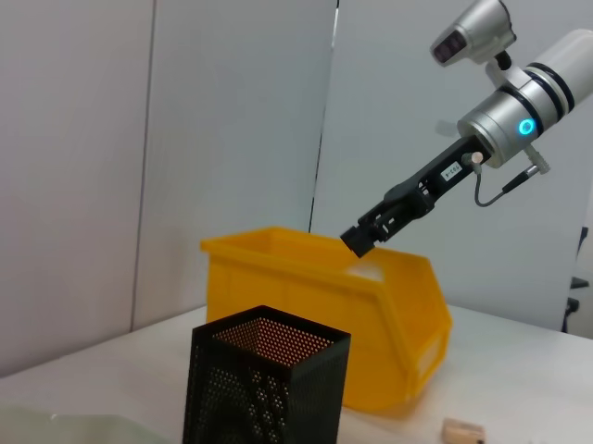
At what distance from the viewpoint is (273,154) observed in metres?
0.815

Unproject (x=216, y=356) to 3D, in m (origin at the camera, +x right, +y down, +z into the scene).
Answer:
(-0.043, 0.076, 0.326)

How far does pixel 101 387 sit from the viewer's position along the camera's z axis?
0.479m

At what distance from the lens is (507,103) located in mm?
490

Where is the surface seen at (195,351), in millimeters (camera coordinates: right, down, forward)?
(-56, 75, 333)

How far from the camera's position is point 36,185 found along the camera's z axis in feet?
1.569

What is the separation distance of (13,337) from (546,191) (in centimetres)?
69.1

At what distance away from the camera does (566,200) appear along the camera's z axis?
31.26 inches

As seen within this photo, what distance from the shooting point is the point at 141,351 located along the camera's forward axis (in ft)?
1.834

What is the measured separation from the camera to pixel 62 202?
504 mm

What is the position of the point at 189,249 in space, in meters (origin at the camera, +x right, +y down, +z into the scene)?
(-0.121, 0.030, 0.676)

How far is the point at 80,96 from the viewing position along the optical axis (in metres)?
0.500

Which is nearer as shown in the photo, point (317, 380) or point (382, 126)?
point (317, 380)

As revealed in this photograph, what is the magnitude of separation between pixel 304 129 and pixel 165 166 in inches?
12.93

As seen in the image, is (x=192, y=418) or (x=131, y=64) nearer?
(x=192, y=418)

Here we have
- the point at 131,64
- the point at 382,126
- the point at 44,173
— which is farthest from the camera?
the point at 382,126

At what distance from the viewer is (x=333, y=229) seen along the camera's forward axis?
953mm

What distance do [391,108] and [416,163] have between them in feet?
0.312

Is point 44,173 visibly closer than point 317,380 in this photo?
No

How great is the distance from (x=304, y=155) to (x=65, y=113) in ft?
1.535

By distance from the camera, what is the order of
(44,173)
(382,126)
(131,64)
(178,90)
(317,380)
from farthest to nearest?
(382,126)
(178,90)
(131,64)
(44,173)
(317,380)

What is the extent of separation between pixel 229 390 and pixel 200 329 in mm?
41

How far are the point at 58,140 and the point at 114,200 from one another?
0.287ft
